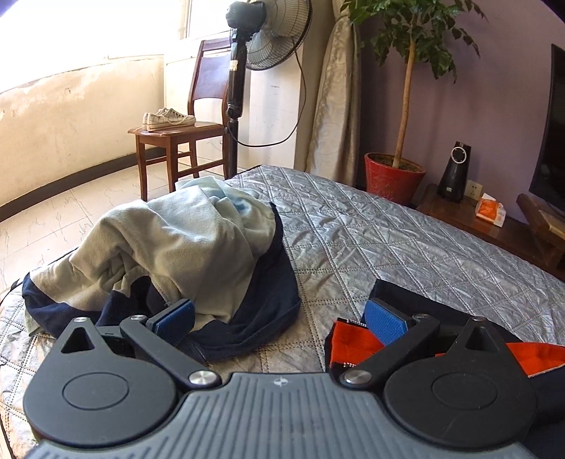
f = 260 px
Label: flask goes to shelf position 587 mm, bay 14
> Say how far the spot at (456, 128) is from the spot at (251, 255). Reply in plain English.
About 111.3 cm, straight-line.
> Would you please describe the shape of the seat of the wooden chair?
Flat and roughly square
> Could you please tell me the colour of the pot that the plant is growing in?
The plant pot is red.
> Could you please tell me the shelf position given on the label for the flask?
587 mm
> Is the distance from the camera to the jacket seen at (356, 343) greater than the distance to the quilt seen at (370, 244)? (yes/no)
no
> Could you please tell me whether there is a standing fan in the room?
Yes, there is.
